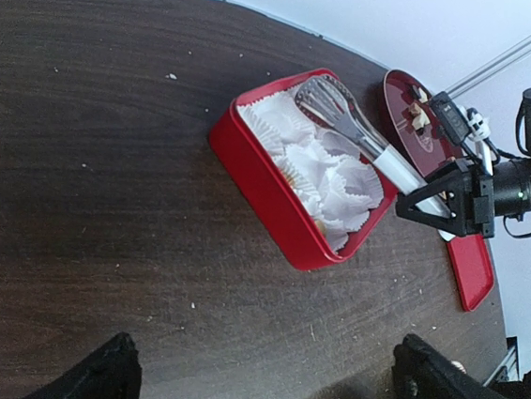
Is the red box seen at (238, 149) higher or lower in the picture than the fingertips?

higher

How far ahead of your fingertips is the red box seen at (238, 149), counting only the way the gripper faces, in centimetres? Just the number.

21.6

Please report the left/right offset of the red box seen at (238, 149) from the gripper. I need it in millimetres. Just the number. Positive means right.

-27

